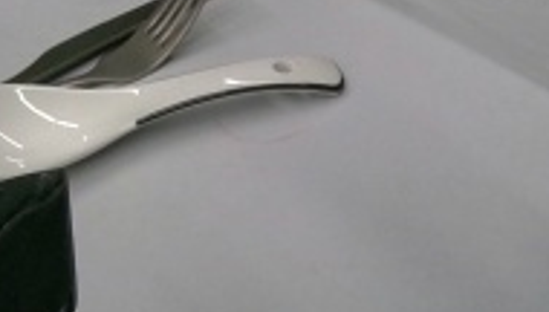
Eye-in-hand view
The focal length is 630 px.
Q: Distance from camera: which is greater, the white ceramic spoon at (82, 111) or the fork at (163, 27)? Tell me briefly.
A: Farther: the fork
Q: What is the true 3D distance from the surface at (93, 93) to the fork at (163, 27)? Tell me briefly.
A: approx 5.5 centimetres
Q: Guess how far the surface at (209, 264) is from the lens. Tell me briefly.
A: 17.5 centimetres or so.
